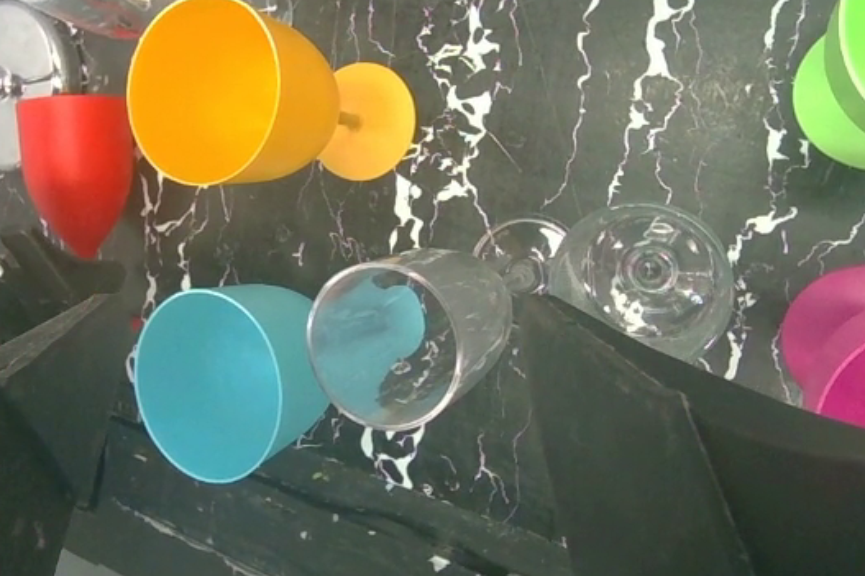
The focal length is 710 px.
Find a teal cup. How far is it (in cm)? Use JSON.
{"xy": [230, 397], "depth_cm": 35.6}
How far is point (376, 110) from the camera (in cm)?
44.8
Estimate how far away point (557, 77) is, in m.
0.398
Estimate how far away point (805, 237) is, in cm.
34.5
